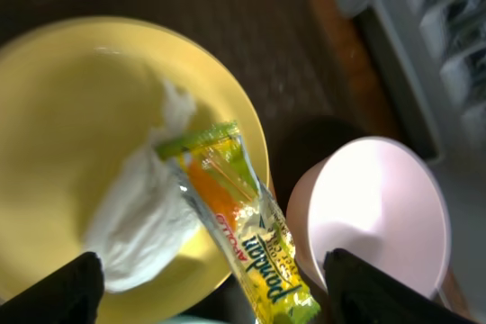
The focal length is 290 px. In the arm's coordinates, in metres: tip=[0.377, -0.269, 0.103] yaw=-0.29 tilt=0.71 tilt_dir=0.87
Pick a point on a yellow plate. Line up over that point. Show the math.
Yellow plate: at (38, 154)
Going straight down, the gripper lands at: (165, 244)
Error right in the picture ≈ -0.076 m
Error up in the picture ≈ 0.052 m
Picture right, in the arm's axes = (cos(yaw), sin(yaw)) = (cos(-0.29), sin(-0.29)) = (0.958, -0.286)
Picture up, in the arm's axes = (-sin(yaw), cos(yaw)) = (0.286, 0.958)
Move = error right · picture right + error up · picture up = -0.076 · (0.958, -0.286) + 0.052 · (0.286, 0.958) = (-0.058, 0.072) m
Target = tip + move = (0.377, -0.269) + (-0.058, 0.072) = (0.319, -0.197) m
Distance to move = √((-0.058)² + 0.072²) = 0.092 m
Lined up already (within 0.02 m)? 0.092 ≥ 0.02, so no
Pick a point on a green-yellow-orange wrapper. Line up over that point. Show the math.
Green-yellow-orange wrapper: at (246, 224)
Going straight down, the gripper lands at: (165, 244)
Error right in the picture ≈ 0.047 m
Error up in the picture ≈ 0.011 m
Picture right, in the arm's axes = (cos(yaw), sin(yaw)) = (cos(-0.29), sin(-0.29)) = (0.958, -0.286)
Picture up, in the arm's axes = (-sin(yaw), cos(yaw)) = (0.286, 0.958)
Move = error right · picture right + error up · picture up = 0.047 · (0.958, -0.286) + 0.011 · (0.286, 0.958) = (0.048, -0.003) m
Target = tip + move = (0.377, -0.269) + (0.048, -0.003) = (0.425, -0.272) m
Distance to move = √(0.048² + (-0.003)²) = 0.048 m
Lined up already (within 0.02 m)? 0.048 ≥ 0.02, so no
